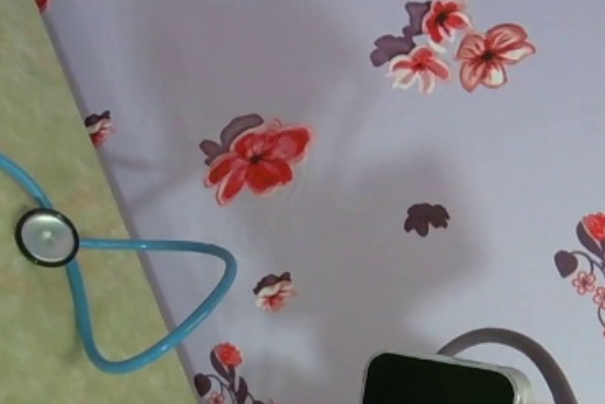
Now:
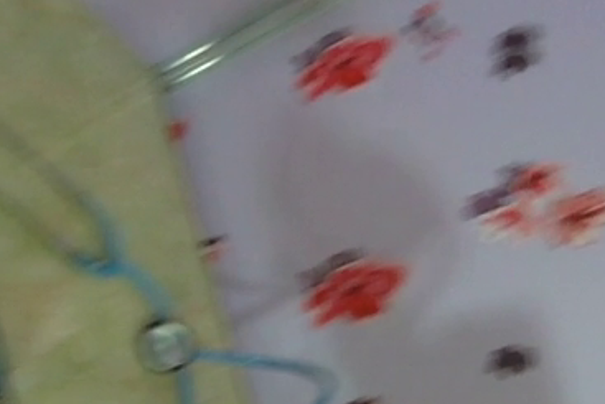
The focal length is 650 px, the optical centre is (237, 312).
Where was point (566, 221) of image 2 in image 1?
[475, 62]
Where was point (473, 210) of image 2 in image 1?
[380, 55]
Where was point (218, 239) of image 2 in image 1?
[103, 116]
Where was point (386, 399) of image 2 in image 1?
[298, 273]
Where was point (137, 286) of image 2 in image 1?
[5, 172]
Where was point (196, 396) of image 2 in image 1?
[92, 290]
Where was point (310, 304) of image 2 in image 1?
[214, 177]
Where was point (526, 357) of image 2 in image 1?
[441, 211]
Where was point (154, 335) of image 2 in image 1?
[35, 225]
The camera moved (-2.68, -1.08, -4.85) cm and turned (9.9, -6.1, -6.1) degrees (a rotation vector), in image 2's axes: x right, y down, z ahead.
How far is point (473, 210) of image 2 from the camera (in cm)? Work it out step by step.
In image 1: (380, 55)
Lens distortion: small
Corrected for the turn = (380, 55) rotated by (-9.9, 6.1, 6.1) degrees = (466, 191)
Disparity in y = 191 - 210 = -19 px
Pixels from centre = 191 - 312 = -121 px
Depth = (focal length * move down - pixels from centre * move ahead) / disparity = (650 * (-1.08) - (-121) * (-4.85)) / (-19) = (-702 - 586.85) / (-19) = -1288.85 / (-19) = 67.8 cm
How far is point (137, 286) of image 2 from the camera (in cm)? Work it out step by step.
In image 1: (5, 172)
Lens distortion: small
Corrected for the turn = (5, 172) rotated by (-9.9, 6.1, 6.1) degrees = (94, 270)
Disparity in x = 94 - 137 = -43 px
Pixels from centre = 94 - 237 = -143 px
Depth = (focal length * move right - pixels from centre * move ahead) / disparity = (650 * (-2.68) - (-143) * (-4.85)) / (-43) = (-1742 - 693.55) / (-43) = -2435.55 / (-43) = 56.6 cm
